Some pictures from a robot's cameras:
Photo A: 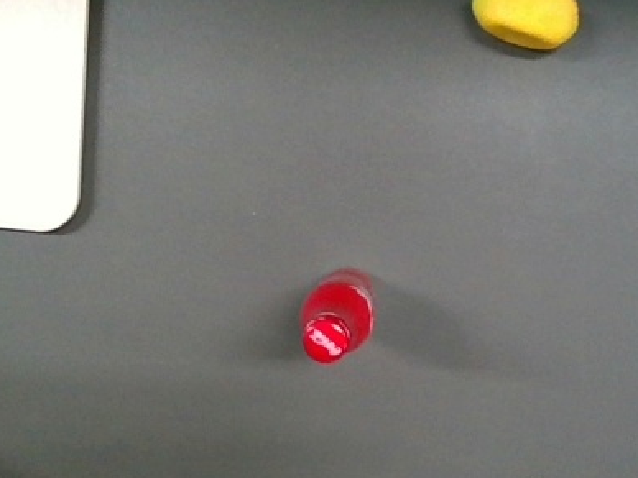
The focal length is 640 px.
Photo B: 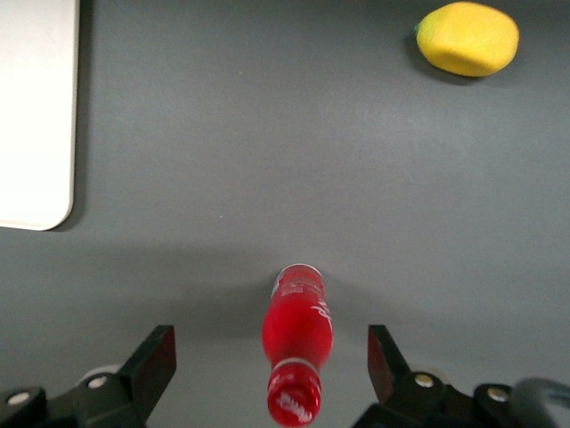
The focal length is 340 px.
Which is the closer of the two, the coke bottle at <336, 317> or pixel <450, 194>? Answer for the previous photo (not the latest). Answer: The coke bottle at <336, 317>.
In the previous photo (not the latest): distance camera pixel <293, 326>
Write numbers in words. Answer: Five hundred sixty millimetres.
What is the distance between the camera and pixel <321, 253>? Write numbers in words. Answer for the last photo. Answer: Three hundred forty-eight millimetres.
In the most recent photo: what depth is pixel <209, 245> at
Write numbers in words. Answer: Three hundred fifty millimetres.
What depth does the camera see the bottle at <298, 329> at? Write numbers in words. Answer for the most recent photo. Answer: Two hundred seventeen millimetres.
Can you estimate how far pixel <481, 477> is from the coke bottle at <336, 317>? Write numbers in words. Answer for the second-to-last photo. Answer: Two hundred sixty-five millimetres.
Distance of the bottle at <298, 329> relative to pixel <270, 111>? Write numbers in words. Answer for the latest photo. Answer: Two hundred eleven millimetres.
